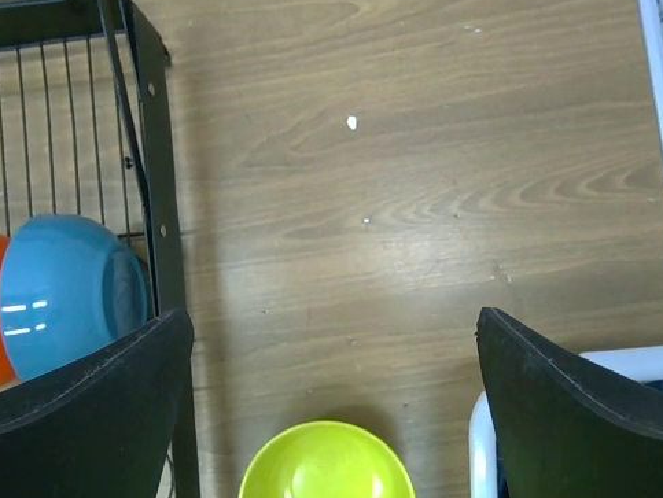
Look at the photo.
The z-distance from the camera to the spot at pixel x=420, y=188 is 15.6 inches.
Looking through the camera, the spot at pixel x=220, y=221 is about 16.0 inches away.
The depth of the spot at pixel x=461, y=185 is 15.5 inches.
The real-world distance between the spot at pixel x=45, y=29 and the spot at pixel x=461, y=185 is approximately 12.1 inches.
